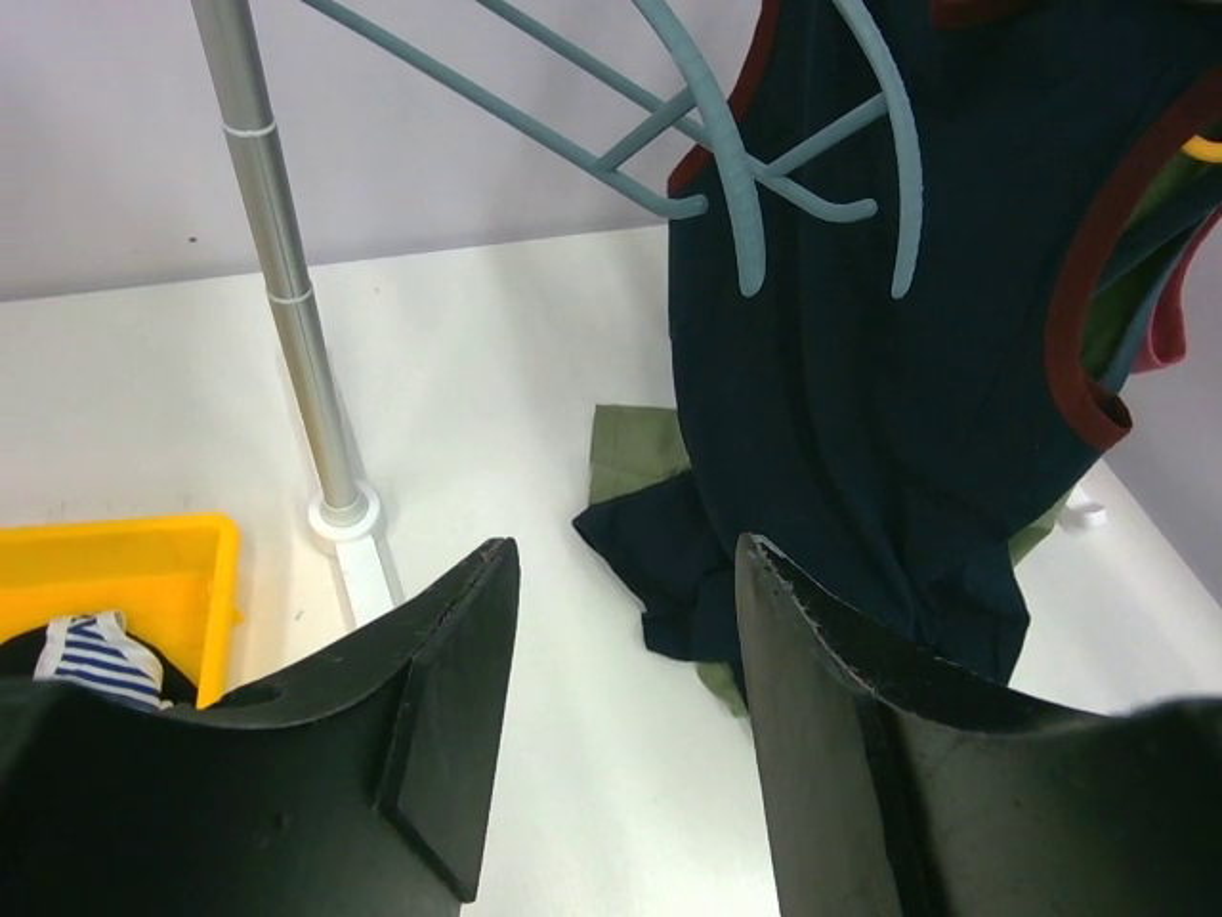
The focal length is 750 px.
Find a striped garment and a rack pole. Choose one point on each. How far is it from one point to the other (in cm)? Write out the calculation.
Striped garment: at (90, 650), depth ≈ 49.5 cm
Rack pole: at (226, 27), depth ≈ 28.0 cm
Offset across the image ≈ 35.7 cm
Depth offset = 49.5 - 28.0 = 21.5 cm
Total distance = √(offset across the image² + depth offset²) = √(35.7² + 21.5²) = 41.7 cm
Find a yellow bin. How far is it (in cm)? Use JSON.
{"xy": [163, 572], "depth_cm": 55.0}
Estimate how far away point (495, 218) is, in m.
0.801
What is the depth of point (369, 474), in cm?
63.2
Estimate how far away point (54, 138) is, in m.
0.592
